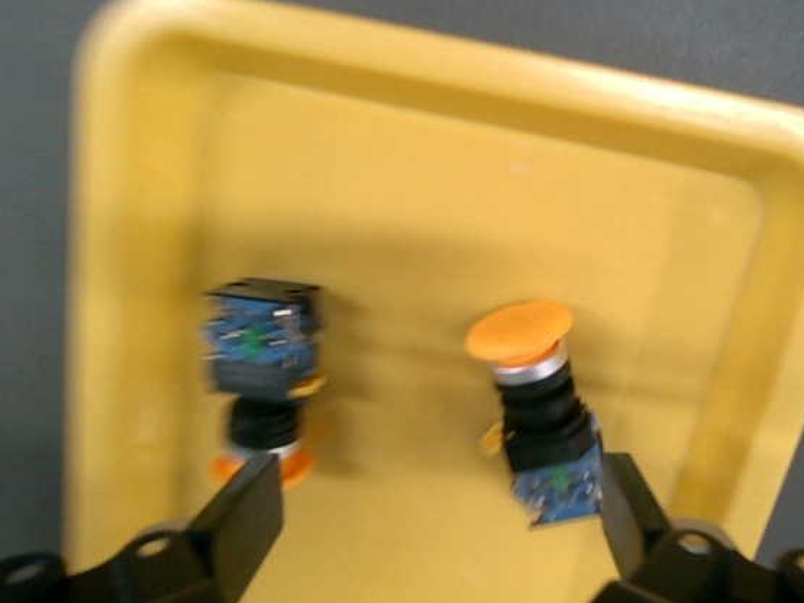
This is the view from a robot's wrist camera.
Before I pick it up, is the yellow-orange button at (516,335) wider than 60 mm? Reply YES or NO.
NO
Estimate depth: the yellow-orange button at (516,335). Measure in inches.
7.7
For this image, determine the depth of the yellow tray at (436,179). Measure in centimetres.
21.4
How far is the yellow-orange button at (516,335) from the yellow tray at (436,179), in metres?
0.067
